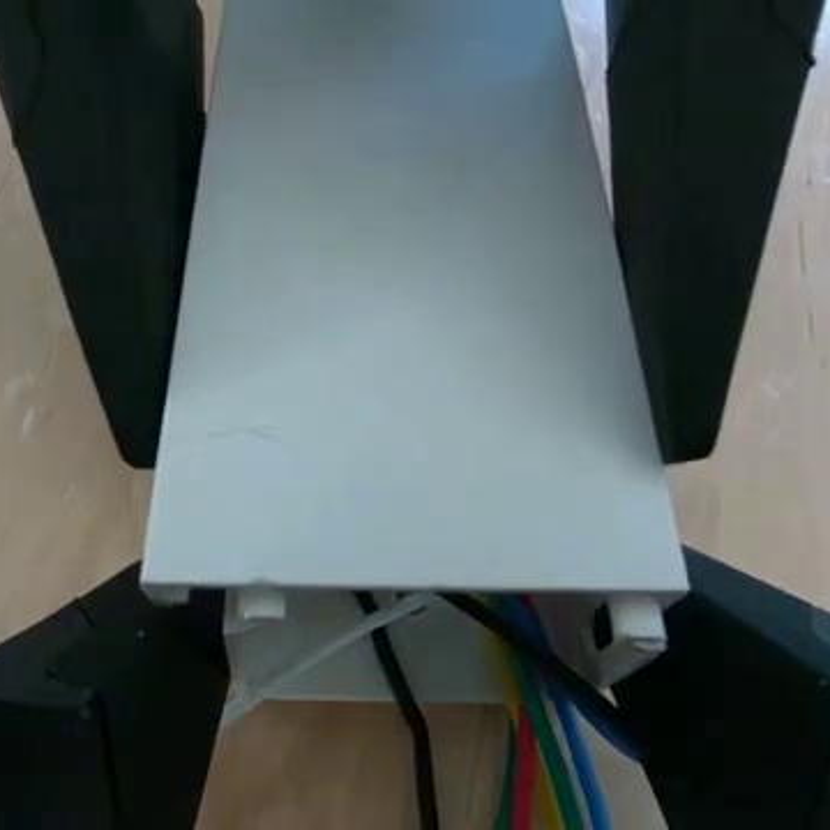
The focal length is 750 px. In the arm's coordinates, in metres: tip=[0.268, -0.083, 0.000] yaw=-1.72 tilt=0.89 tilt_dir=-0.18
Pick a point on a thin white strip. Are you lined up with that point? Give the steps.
Thin white strip: at (314, 658)
Spot straight below the gripper: (393, 553)
Error right in the picture ≈ -0.011 m
Error up in the picture ≈ -0.014 m
Picture right, in the arm's axes = (cos(yaw), sin(yaw)) = (cos(-1.72), sin(-1.72)) = (-0.149, -0.989)
Picture up, in the arm's axes = (-sin(yaw), cos(yaw)) = (0.989, -0.149)
Move = error right * picture right + error up * picture up = -0.011 * (-0.149, -0.989) + (-0.014) * (0.989, -0.149) = (-0.012, 0.013) m
Goal = tip + move = (0.268, -0.083) + (-0.012, 0.013) = (0.256, -0.070) m
Distance to move = sqrt((-0.012)^2 + 0.013^2) = 0.018 m
Lined up (within 0.02 m)? 0.018 < 0.02, so yes
